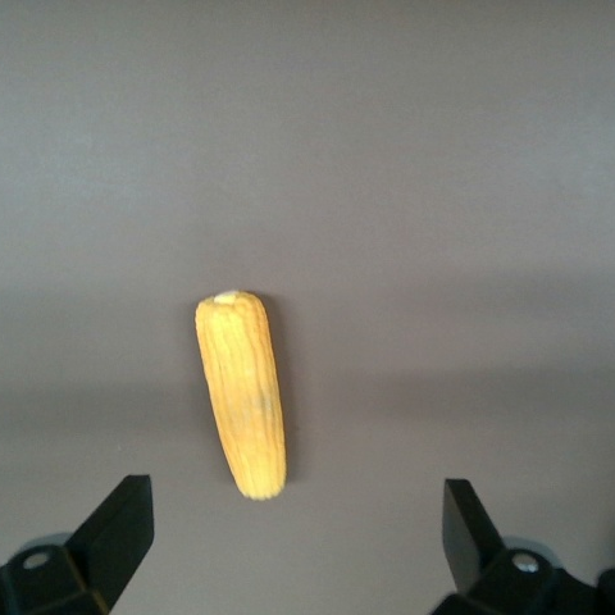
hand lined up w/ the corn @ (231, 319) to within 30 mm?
no
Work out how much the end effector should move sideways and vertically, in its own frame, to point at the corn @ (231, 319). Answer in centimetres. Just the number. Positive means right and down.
[-5.7, -3.3]
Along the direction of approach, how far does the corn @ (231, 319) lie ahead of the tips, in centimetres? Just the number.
17.3
